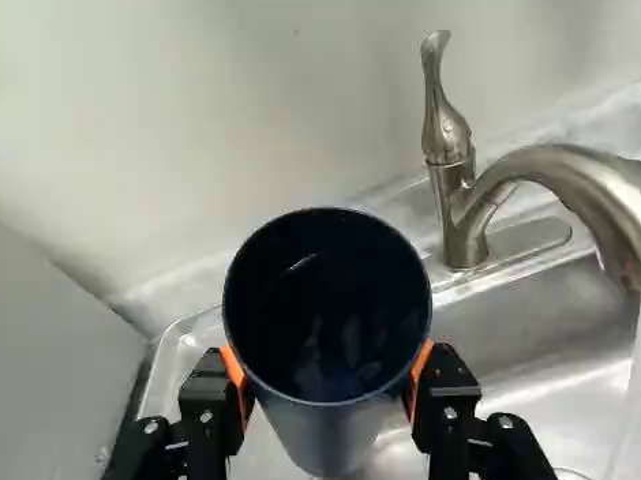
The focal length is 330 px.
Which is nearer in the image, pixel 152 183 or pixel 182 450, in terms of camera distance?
pixel 182 450

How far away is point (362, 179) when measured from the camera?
1.521 feet

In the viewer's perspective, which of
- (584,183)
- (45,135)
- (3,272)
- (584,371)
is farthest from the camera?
(584,371)

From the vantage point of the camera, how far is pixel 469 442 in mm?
109

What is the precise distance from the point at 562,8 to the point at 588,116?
0.133 metres

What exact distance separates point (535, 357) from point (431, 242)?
228 millimetres

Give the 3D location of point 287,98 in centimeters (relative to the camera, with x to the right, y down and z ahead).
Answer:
(-3.9, -16.1, 39.6)

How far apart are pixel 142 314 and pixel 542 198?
24.68 inches

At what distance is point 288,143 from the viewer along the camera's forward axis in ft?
1.397

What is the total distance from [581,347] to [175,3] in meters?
0.655

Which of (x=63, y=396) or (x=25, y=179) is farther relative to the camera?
(x=25, y=179)

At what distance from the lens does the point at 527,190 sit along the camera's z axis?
18.12 inches

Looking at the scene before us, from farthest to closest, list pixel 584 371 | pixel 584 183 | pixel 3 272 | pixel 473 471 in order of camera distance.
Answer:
pixel 584 371 > pixel 3 272 > pixel 584 183 > pixel 473 471

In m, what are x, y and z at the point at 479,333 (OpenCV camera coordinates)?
(0.215, 0.127, 0.428)

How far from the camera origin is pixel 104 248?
479mm

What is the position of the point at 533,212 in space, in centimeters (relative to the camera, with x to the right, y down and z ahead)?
(29.7, -3.8, 45.5)

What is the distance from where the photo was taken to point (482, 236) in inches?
14.67

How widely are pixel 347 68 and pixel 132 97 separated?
23.9 centimetres

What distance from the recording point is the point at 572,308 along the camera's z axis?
42.0 centimetres

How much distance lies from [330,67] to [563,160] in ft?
0.883

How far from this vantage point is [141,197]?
1.455 ft

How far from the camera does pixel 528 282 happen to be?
1.294 feet

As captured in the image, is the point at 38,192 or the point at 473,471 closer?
the point at 473,471
